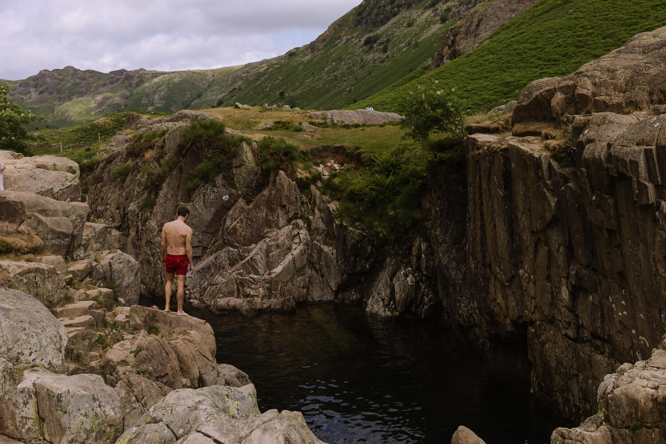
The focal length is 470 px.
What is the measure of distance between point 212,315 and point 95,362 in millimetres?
18940

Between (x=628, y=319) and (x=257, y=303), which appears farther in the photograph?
(x=257, y=303)

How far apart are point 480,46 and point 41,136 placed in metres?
61.3

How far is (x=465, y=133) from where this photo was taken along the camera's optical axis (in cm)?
2761

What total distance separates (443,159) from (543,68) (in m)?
34.1

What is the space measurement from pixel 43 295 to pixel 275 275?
751 inches

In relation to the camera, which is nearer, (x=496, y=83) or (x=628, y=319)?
(x=628, y=319)

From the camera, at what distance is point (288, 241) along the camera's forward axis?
33750 mm

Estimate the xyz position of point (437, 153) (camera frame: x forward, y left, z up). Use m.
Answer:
(28.36, -6.34, 4.15)

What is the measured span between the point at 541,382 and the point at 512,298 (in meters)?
3.47

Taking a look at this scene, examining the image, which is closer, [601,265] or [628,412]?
[628,412]

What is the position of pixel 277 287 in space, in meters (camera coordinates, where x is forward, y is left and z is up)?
(32.16, 3.85, -4.55)

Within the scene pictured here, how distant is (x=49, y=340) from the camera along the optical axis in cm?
1076

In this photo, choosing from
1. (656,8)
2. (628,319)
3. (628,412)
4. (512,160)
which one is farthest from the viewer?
(656,8)

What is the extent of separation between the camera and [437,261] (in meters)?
26.6

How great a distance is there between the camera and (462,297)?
2466cm

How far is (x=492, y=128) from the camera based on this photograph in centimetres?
2405

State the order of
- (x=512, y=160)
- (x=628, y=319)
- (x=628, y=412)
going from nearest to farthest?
1. (x=628, y=412)
2. (x=628, y=319)
3. (x=512, y=160)

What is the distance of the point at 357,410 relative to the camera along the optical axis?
16.9 meters

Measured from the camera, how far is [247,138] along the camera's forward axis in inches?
1512

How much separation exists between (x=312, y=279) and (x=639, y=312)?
23.3 meters

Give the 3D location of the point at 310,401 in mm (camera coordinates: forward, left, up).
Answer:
(17703, 869, -6807)

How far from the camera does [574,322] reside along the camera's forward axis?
51.4 feet
